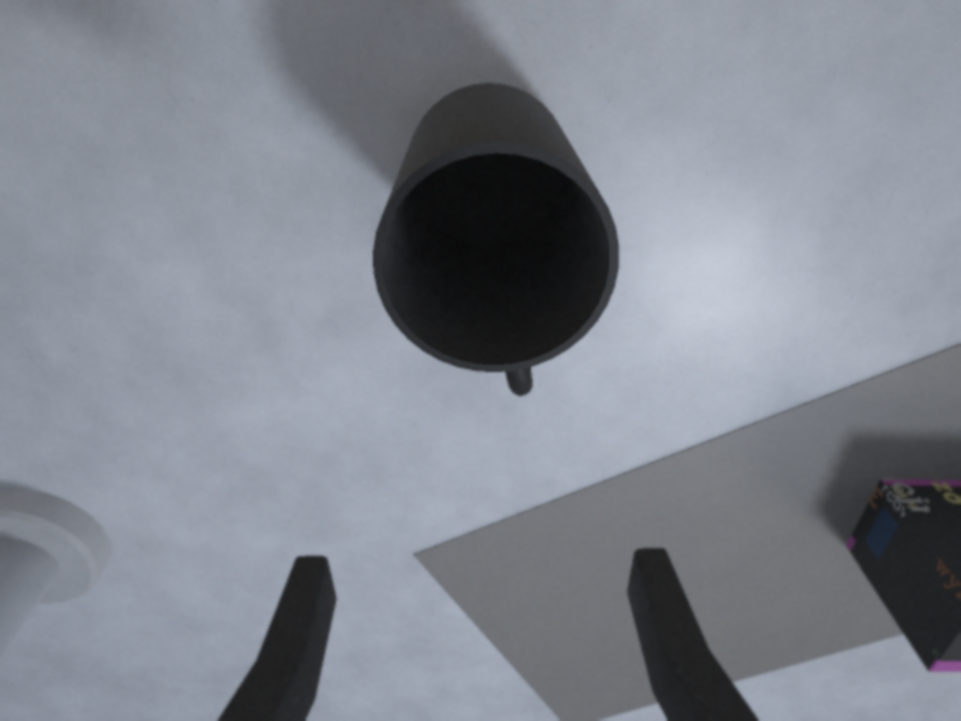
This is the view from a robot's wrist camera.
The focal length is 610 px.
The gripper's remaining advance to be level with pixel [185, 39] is twenty centimetres.
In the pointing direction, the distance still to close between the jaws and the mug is nineteen centimetres.
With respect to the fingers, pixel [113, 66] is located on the left.
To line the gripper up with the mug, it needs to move one centimetre to the right.
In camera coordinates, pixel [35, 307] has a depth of thirty-two centimetres.
